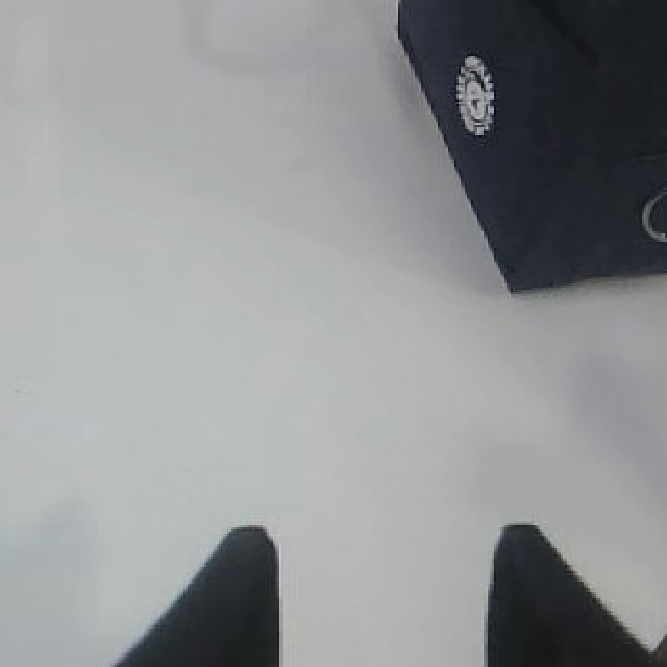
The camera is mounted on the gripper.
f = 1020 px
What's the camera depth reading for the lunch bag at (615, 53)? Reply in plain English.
Seen from the camera, the lunch bag at (615, 53) lies at a depth of 0.344 meters.
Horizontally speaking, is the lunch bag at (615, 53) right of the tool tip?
Yes.
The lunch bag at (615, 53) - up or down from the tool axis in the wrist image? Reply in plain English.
To point right at the lunch bag at (615, 53), the image-frame shift for the gripper is up.
